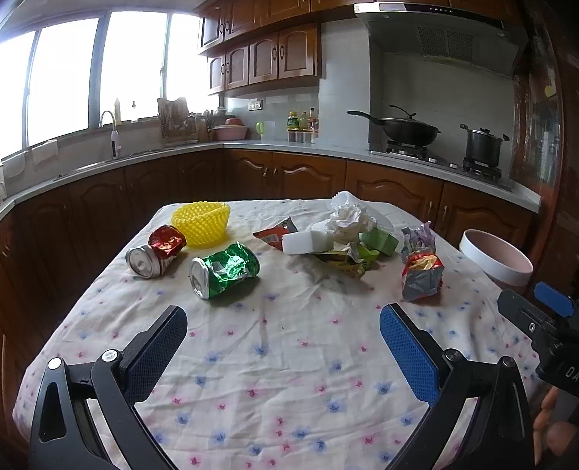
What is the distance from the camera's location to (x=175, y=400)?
146mm

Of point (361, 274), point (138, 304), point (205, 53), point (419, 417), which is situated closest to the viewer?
point (419, 417)

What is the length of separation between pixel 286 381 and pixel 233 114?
7.935 ft

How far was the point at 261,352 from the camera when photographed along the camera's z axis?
0.207 metres

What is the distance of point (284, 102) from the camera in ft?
5.656

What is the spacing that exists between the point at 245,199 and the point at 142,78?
4.804 feet

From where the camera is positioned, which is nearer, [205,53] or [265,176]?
[265,176]

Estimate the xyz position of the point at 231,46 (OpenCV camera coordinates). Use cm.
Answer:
(-46.5, -159.1, 144.7)

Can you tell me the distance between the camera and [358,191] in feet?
3.486

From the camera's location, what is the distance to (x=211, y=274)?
26.1cm

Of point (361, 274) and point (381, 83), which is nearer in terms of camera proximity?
point (361, 274)

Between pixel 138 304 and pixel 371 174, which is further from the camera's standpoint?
pixel 371 174

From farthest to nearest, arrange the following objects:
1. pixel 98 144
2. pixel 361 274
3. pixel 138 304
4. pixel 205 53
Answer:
pixel 205 53 → pixel 98 144 → pixel 361 274 → pixel 138 304

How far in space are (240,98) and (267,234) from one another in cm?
216.7

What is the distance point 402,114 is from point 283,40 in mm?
955

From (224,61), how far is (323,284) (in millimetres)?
2125

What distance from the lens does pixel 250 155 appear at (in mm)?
1404

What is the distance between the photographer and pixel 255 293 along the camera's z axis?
0.947 ft

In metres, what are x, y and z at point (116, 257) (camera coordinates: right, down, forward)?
(-0.313, 0.039, 0.341)

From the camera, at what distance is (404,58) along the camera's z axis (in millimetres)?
1056

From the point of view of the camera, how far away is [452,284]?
30.1cm

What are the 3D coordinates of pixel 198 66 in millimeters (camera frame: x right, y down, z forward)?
(-867, -1641, 1715)

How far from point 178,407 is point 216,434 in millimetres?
42
